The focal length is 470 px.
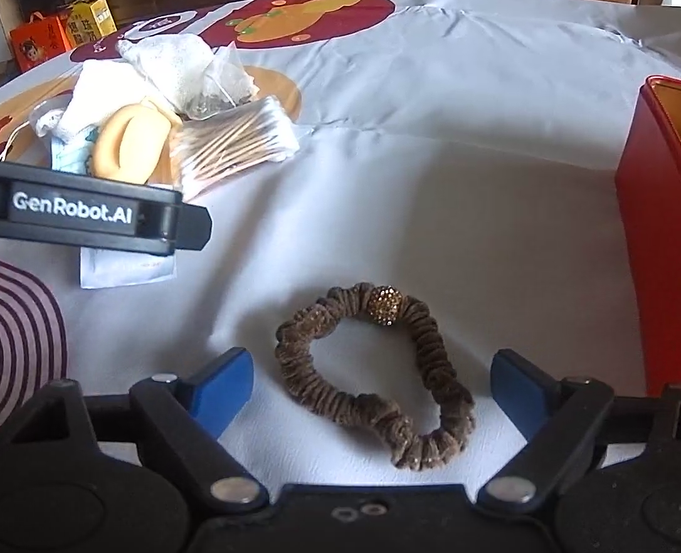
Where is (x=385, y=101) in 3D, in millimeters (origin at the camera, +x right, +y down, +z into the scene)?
(30, -122, 309)

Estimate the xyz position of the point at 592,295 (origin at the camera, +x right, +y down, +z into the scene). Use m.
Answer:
(0.108, 0.010, 0.180)

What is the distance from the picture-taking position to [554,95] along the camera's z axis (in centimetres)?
30.1

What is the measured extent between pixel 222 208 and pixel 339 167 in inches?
2.67

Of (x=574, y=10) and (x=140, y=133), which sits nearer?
(x=140, y=133)

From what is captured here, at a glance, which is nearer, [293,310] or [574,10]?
[293,310]

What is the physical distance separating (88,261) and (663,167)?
266 millimetres

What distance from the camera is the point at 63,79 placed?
1.502 feet

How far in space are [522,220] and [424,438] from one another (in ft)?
0.409

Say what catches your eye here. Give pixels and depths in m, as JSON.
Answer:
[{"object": "gold bead", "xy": [385, 305], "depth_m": 0.178}, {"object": "white tablecloth", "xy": [448, 146], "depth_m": 0.261}]

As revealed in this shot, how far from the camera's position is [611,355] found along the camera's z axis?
0.160m

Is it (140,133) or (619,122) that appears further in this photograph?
(619,122)

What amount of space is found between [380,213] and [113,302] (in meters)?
0.138

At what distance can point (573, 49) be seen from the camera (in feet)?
1.180

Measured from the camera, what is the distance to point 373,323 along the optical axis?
18.3 centimetres

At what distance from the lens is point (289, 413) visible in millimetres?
158

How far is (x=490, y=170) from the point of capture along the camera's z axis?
9.58 inches

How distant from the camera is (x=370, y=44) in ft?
1.273
